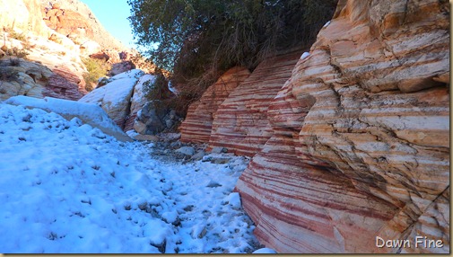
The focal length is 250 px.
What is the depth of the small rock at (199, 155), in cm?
651.0
